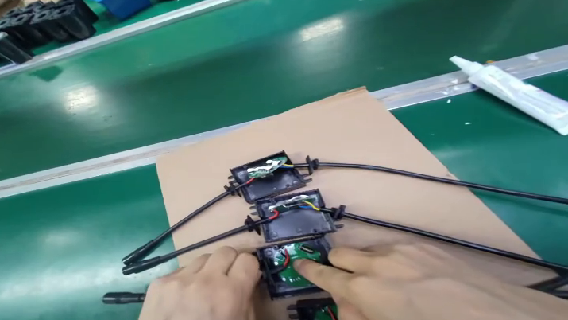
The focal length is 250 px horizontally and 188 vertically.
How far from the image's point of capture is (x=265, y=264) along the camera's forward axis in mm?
216

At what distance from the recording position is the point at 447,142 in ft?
0.93

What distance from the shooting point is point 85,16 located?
0.51 metres

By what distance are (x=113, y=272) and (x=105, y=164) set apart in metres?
0.18

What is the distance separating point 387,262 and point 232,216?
15.5 cm

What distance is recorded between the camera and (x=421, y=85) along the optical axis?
0.33 metres

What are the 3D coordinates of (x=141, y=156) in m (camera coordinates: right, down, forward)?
(-0.198, -0.007, 0.314)

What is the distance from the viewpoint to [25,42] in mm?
502

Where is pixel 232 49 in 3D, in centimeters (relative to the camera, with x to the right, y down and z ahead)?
(-10.3, -28.6, 46.5)

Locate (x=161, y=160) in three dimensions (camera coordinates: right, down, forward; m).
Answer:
(-0.163, 0.001, 0.305)

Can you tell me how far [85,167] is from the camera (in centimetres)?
31.9

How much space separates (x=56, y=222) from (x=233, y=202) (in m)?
0.24

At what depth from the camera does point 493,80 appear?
0.959 ft

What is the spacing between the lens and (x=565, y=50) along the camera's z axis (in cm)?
32.6

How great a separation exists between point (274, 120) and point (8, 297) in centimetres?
42.0

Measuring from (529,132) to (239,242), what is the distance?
0.32 meters

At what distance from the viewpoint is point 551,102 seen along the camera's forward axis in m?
0.29
